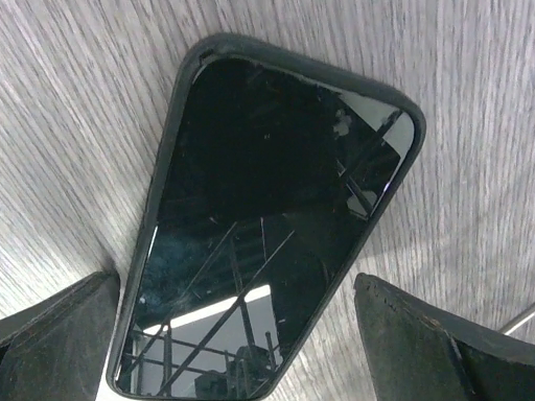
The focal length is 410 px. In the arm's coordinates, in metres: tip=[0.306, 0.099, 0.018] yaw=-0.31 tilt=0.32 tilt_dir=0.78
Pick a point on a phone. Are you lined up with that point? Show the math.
Phone: at (263, 219)
Spot straight below the gripper: (235, 282)
Gap right in the image ≈ 0.009 m
Gap up in the image ≈ 0.028 m
Image right, in the arm's axes = (cos(yaw), sin(yaw)) = (cos(-0.31), sin(-0.31)) = (0.952, -0.305)
Image up, in the arm's axes = (-sin(yaw), cos(yaw)) = (0.305, 0.952)
Move = gap right × image right + gap up × image up = 0.009 × (0.952, -0.305) + 0.028 × (0.305, 0.952) = (0.017, 0.024) m
Goal = tip + move = (0.306, 0.099) + (0.017, 0.024) = (0.323, 0.123) m
Length of the move = √(0.017² + 0.024²) = 0.029 m
Lined up (within 0.02 m)? 0.029 ≥ 0.02, so no
